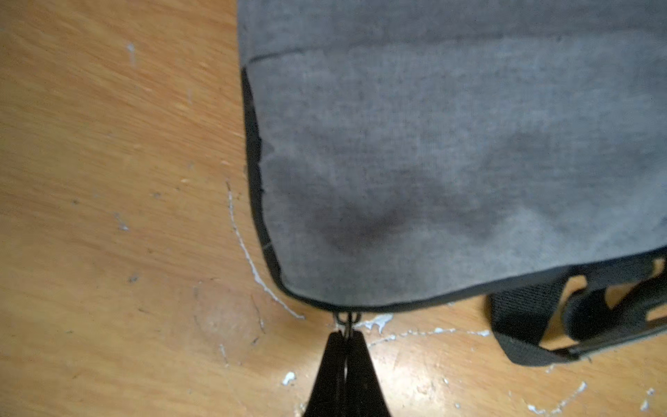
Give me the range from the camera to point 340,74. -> Approximately 89 millimetres
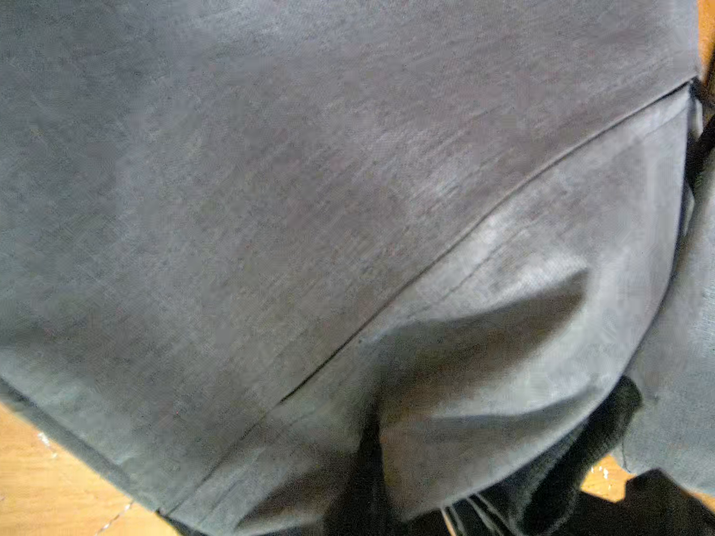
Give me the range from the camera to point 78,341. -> Approximately 98 millimetres
